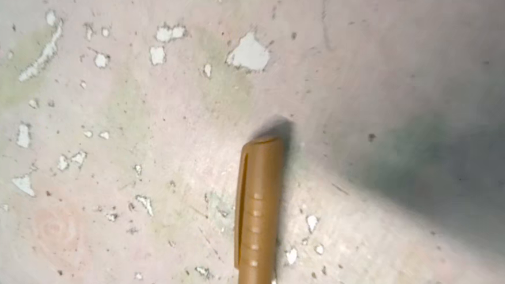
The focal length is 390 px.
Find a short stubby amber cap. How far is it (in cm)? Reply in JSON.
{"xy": [262, 154], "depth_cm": 13.9}
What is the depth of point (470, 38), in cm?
12.0
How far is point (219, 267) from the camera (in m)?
0.163
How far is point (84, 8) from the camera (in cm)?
17.5
